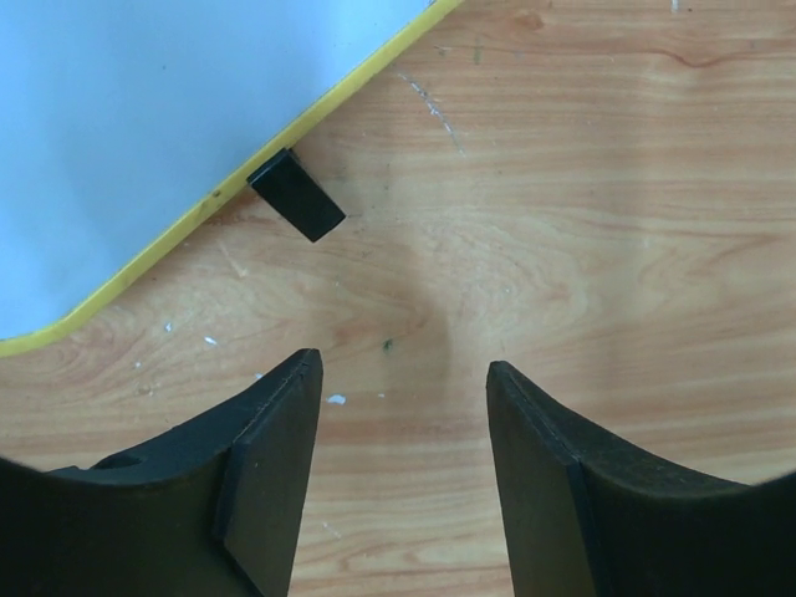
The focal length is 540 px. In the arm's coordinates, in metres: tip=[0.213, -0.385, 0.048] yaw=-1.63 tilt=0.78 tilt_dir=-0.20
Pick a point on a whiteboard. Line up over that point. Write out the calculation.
Whiteboard: pixel (67, 112)
Where the gripper would land: (389, 347)
Gap right in the picture ≈ -0.073 m
Gap up in the picture ≈ 0.060 m
Picture right, in the arm's axes = (cos(yaw), sin(yaw)) = (cos(-1.63), sin(-1.63)) = (-0.059, -0.998)
Picture up, in the arm's axes = (-sin(yaw), cos(yaw)) = (0.998, -0.059)
Move = gap right · picture right + gap up · picture up = -0.073 · (-0.059, -0.998) + 0.060 · (0.998, -0.059) = (0.064, 0.069) m
Target = tip + move = (0.213, -0.385) + (0.064, 0.069) = (0.277, -0.316) m
Distance to move = √(0.064² + 0.069²) = 0.094 m
Already lined up (within 0.02 m)? 0.094 ≥ 0.02, so no
